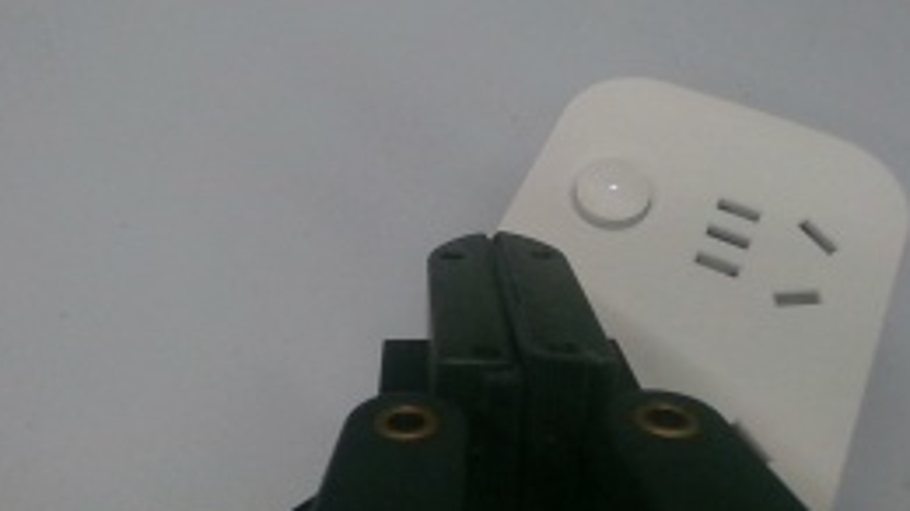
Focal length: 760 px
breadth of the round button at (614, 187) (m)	0.014
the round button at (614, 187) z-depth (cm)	14.5
